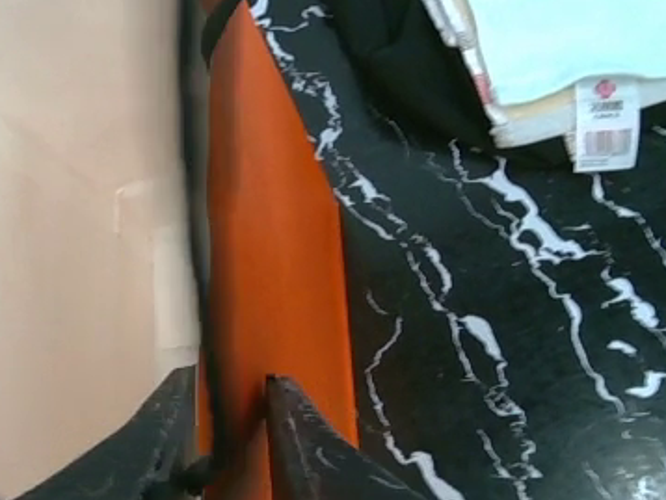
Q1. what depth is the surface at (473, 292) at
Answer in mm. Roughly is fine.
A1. 380 mm.

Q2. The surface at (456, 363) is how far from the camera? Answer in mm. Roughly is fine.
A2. 371 mm.

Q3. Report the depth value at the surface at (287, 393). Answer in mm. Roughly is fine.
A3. 128 mm.

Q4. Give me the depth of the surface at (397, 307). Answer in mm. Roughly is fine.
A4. 384 mm.

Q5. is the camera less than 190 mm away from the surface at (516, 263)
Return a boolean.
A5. False

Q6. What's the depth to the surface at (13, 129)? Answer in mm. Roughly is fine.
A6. 280 mm.

